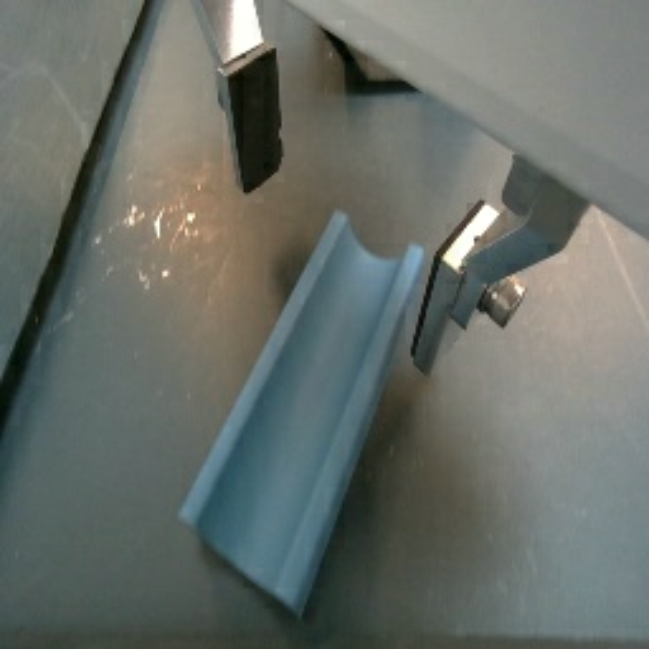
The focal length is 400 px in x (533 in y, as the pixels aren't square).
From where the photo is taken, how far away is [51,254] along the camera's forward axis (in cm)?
17.5

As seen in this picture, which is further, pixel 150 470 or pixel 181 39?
pixel 181 39

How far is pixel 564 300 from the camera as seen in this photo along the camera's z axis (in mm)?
162

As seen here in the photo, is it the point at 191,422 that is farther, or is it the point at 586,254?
the point at 586,254

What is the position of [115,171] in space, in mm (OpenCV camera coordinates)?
(-108, -61, 210)

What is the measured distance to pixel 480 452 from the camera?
136 millimetres

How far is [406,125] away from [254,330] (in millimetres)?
123

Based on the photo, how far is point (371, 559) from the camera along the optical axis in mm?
123

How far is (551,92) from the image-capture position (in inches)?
2.24

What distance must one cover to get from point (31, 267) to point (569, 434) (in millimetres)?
216

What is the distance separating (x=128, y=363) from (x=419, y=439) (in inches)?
4.54

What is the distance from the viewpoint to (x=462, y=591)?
118mm

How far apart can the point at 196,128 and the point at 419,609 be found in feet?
0.68

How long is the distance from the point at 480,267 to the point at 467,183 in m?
0.10

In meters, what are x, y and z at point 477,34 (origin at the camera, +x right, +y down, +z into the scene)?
(0.025, -0.034, 0.061)

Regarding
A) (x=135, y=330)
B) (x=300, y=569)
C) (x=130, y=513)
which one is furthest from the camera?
(x=135, y=330)

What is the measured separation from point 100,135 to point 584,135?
0.788ft

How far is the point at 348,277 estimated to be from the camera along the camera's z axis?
156 millimetres

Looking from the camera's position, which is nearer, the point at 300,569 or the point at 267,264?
the point at 300,569

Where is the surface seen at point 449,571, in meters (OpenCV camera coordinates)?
(0.041, 0.057, 0.121)

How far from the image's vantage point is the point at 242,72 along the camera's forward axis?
0.432ft

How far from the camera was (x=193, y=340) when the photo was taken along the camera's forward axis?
161 mm

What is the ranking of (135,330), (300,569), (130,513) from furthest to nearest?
(135,330), (130,513), (300,569)
